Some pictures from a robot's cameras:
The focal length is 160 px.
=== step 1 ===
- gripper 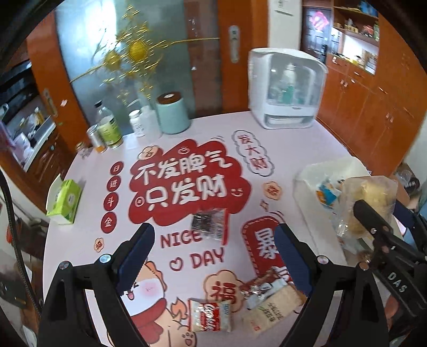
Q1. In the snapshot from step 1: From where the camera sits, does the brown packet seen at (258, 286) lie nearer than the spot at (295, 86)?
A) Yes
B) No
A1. A)

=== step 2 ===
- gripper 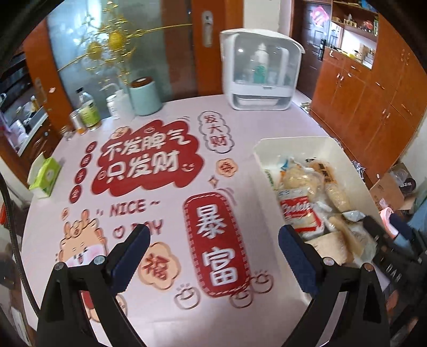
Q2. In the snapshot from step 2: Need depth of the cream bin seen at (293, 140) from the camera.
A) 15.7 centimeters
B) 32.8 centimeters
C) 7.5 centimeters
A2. B)

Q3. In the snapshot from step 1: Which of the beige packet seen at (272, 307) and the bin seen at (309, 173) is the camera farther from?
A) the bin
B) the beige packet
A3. A)

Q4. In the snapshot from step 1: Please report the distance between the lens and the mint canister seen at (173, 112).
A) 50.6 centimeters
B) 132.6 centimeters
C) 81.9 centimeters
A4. A)

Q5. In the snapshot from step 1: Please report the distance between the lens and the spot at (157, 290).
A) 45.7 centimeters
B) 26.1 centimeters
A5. B)

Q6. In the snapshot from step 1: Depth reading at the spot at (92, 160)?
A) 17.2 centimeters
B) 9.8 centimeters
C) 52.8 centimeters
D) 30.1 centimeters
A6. C)

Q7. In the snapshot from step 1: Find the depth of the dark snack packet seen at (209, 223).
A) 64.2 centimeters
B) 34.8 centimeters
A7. B)

